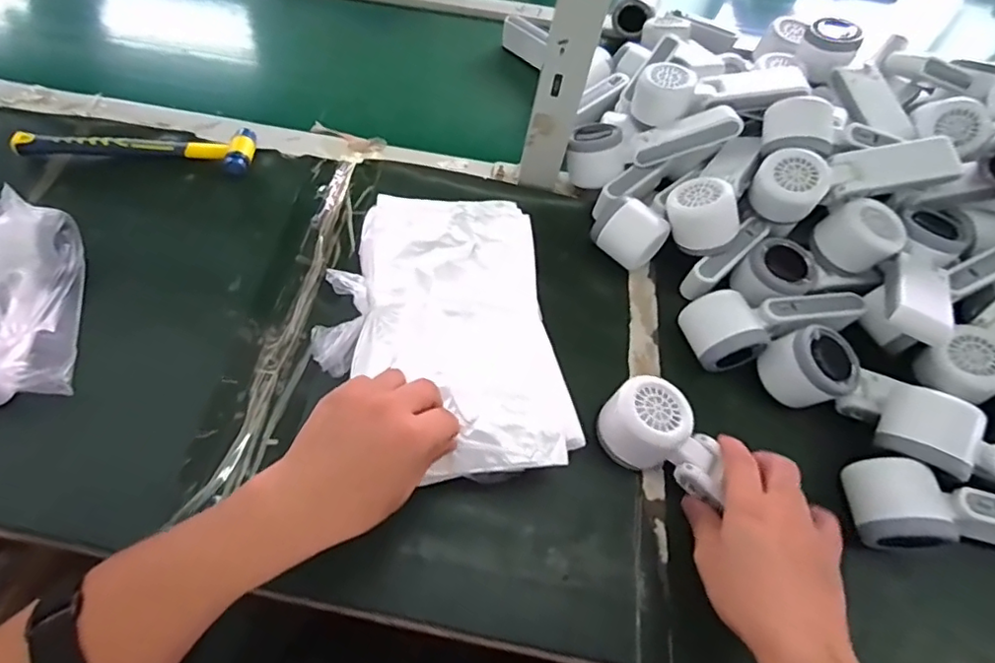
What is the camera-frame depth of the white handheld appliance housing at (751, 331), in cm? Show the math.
Edge pixels: (695, 357), (861, 297)
True size across the view ≈ 15.9 cm
Apparent size = √((861 − 695)² + (357 − 297)²) = 177 px
Focal length ≈ 570 px
Depth = focal length × true size ÷ apparent size = 570 × 15.9 ÷ 177 = 51.2 cm
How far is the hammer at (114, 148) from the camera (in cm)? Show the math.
Edge pixels: (15, 153), (257, 149)
True size across the view ≈ 26.1 cm
Apparent size = √((257 − 15)² + (153 − 149)²) = 242 px
Depth = focal length × true size ÷ apparent size = 570 × 26.1 ÷ 242 = 61.5 cm
